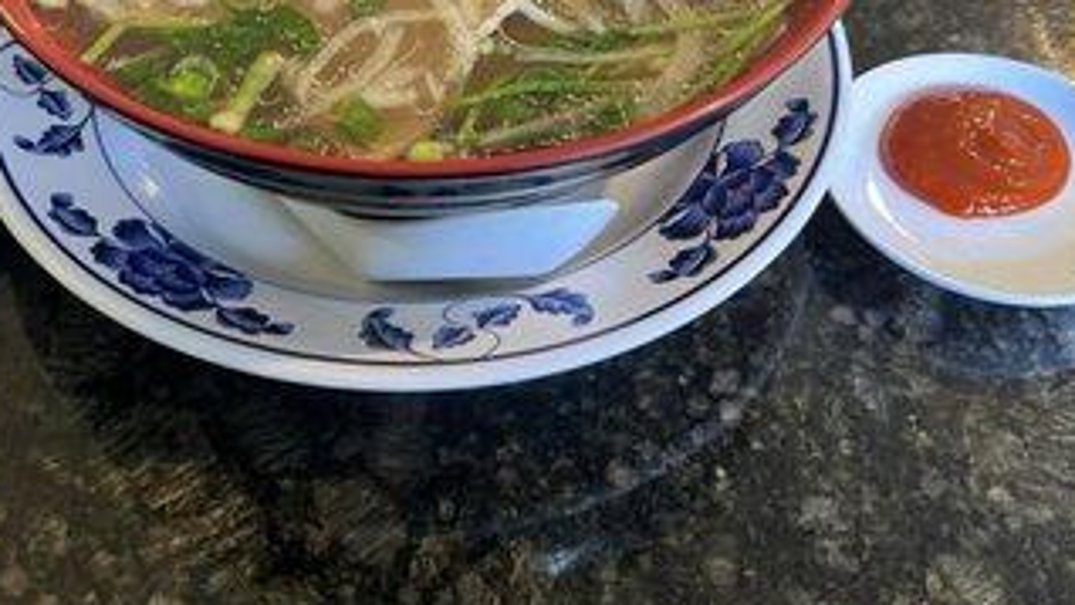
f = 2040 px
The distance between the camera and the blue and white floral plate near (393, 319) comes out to 51 cm.
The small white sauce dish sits 56 cm from the camera.
